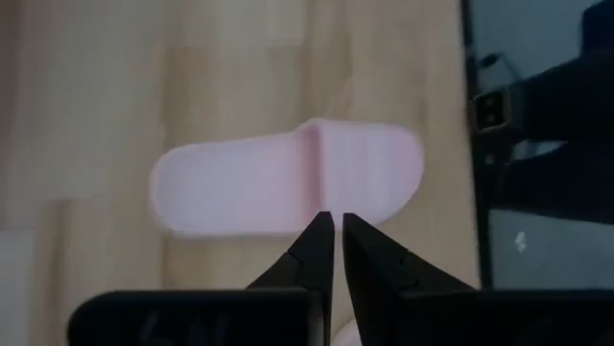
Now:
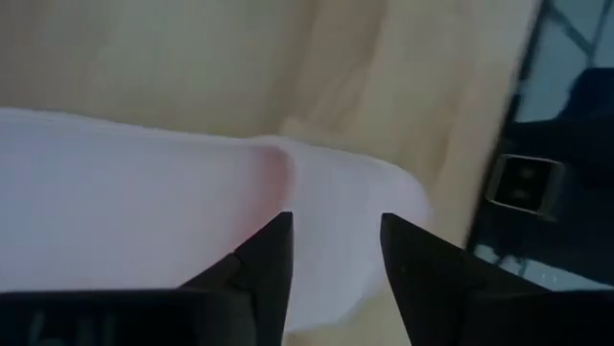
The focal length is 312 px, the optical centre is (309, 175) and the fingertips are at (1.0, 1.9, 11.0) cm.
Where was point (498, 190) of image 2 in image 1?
[477, 121]
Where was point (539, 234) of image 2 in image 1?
[516, 139]
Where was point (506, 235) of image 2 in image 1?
[496, 150]
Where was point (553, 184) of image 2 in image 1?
[506, 104]
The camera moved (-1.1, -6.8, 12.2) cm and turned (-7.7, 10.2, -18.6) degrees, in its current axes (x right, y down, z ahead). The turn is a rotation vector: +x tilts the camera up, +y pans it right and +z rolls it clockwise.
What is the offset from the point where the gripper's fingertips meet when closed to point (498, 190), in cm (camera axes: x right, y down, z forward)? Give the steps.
Match in image 1: (477, 121)
Lens distortion: small
Without the rotation = (477, 121) rotated by (7.7, -10.2, 18.6) degrees = (428, 129)
Disparity in x = 428 - 498 = -70 px
Pixels from centre = 428 - 309 = 119 px
Depth = (focal length × move right - pixels from centre × move ahead) / disparity = (312 × (-1.1) - 119 × 12.2) / (-70) = (-343.2 - 1451.8) / (-70) = -1795 / (-70) = 25.6 cm
Right of the camera ≈ 15.7 cm
Down from the camera ≈ 1.2 cm
From the fingertips = (right, down, depth) - fingertips = (15.7, 1.2, 25.6) - (1.0, 1.9, 11.0) = (14.7, -0.7, 14.6) cm
If I closed now, would that point be between the fingertips? no
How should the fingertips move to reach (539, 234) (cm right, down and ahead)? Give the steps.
Match in image 1: (516, 139)
Lens distortion: small
Without the rotation = (516, 139) rotated by (7.7, -10.2, 18.6) degrees = (453, 156)
Disparity in x = 453 - 539 = -86 px
Pixels from centre = 453 - 309 = 144 px
Depth = (focal length × move right - pixels from centre × move ahead) / disparity = (312 × (-1.1) - 144 × 12.2) / (-86) = (-343.2 - 1756.8) / (-86) = -2100 / (-86) = 24.4 cm
Right of the camera ≈ 18.3 cm
Down from the camera ≈ 4.7 cm
From the fingertips = (right, down, depth) - fingertips = (18.3, 4.7, 24.4) - (1.0, 1.9, 11.0) = (17.3, 2.8, 13.4) cm
If I closed now, would that point be between the fingertips? no
